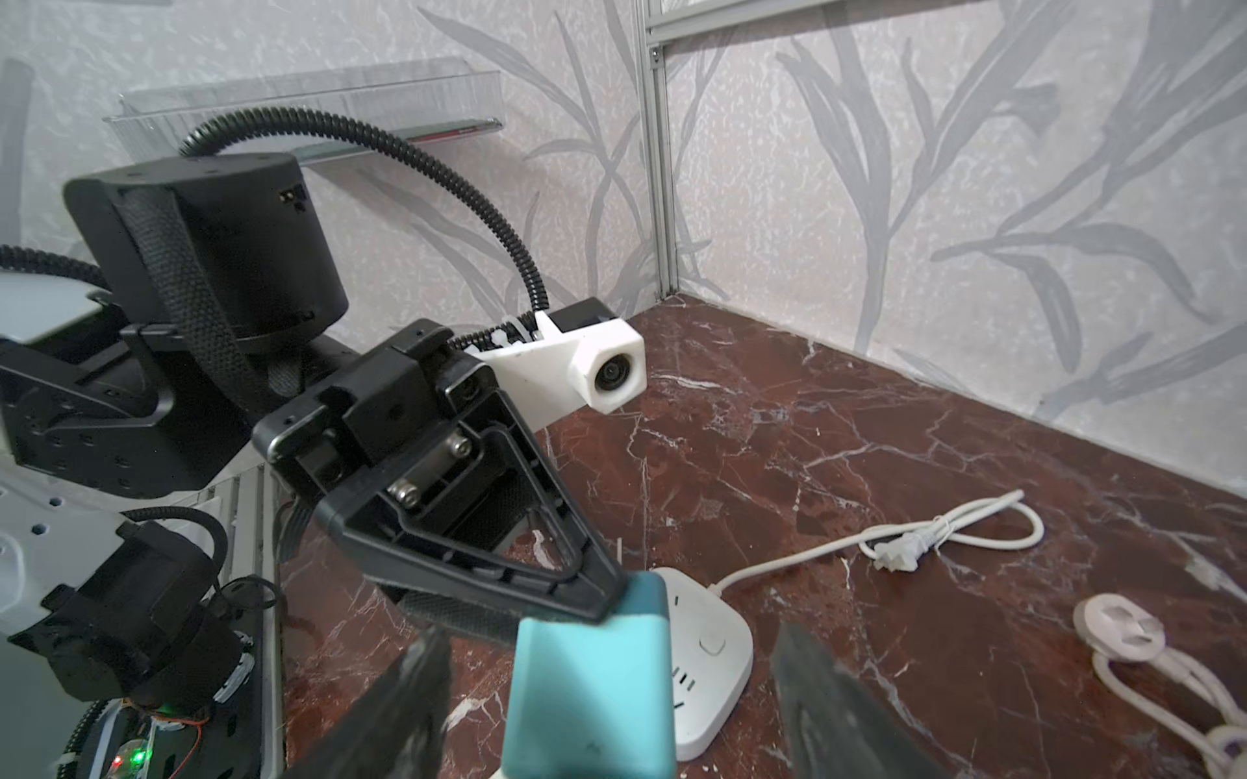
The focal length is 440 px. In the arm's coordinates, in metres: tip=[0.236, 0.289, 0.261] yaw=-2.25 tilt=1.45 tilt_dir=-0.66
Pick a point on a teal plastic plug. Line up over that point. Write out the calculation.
Teal plastic plug: at (593, 689)
Spot straight below the gripper: (615, 686)
Gap right in the image ≈ -0.005 m
Gap up in the image ≈ 0.000 m
Image right, in the arm's axes = (cos(yaw), sin(yaw)) = (cos(-2.25), sin(-2.25)) = (-0.628, -0.778)
Image up, in the arm's axes = (-sin(yaw), cos(yaw)) = (0.778, -0.628)
Move = gap right * image right + gap up * image up = -0.005 * (-0.628, -0.778) + 0.000 * (0.778, -0.628) = (0.003, 0.004) m
New position = tip + move = (0.236, 0.289) + (0.003, 0.004) = (0.239, 0.293) m
Length of the move = sqrt(0.003^2 + 0.004^2) = 0.005 m
Lined up before the move (within 0.02 m)? 0.005 < 0.02, so yes
